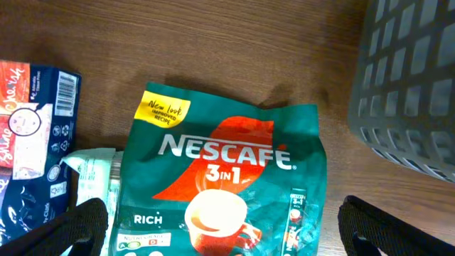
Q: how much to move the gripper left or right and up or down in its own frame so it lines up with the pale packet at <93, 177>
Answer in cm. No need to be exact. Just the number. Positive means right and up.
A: [-14, -8]
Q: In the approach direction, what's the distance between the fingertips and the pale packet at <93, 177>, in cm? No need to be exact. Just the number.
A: 12
